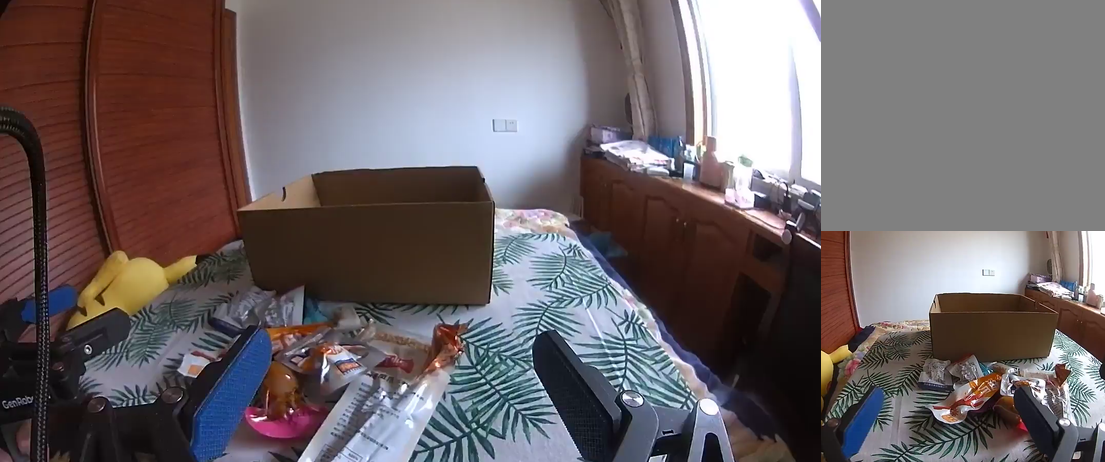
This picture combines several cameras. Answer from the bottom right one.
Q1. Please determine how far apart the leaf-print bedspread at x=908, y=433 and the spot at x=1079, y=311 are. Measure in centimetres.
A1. 164.3

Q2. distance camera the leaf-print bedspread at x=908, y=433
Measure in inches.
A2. 7.9

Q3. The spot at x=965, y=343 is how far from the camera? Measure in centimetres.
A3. 34.4

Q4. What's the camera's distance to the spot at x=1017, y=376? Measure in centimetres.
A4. 29.3

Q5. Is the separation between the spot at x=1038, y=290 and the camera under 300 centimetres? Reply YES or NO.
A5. YES.

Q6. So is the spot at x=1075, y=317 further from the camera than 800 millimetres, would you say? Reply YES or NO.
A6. YES.

